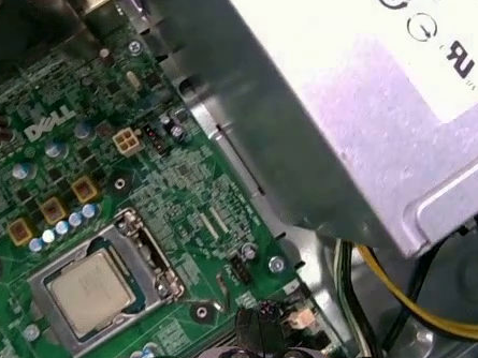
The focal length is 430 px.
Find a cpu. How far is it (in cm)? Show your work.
Pixel: (95, 294)
Endpoints: (73, 263), (110, 322)
Span in the image = √((110 − 73)² + (322 − 263)²) = 70 px
Real span ≈ 3.3 cm
Distance from the camera = focal length × real span / span in the image = 430 × 3.3 / 70 = 20.3 cm
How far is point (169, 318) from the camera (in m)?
0.207
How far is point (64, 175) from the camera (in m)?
0.214
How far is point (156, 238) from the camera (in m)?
0.210
